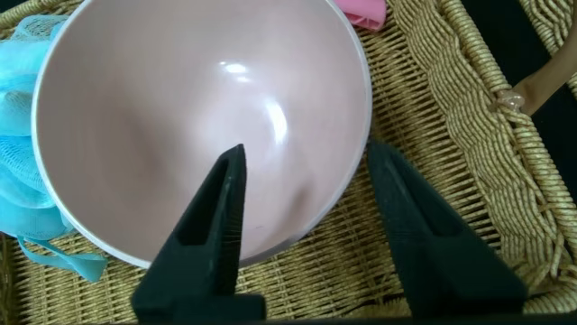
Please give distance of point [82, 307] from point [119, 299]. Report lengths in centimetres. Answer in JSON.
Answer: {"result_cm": 3.5}
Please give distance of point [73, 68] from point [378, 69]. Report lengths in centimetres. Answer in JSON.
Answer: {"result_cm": 20.0}
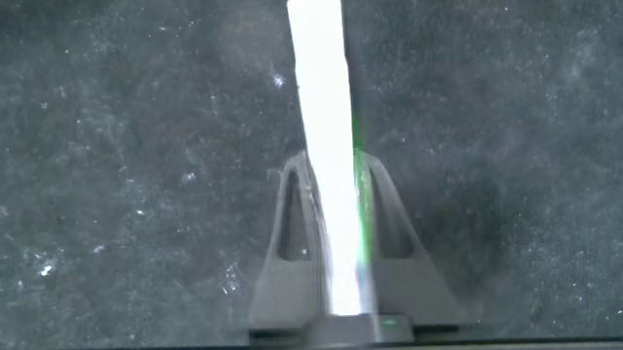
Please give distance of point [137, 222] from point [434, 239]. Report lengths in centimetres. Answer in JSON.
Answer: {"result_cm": 11.7}
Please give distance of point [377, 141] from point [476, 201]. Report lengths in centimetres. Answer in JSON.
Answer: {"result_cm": 4.8}
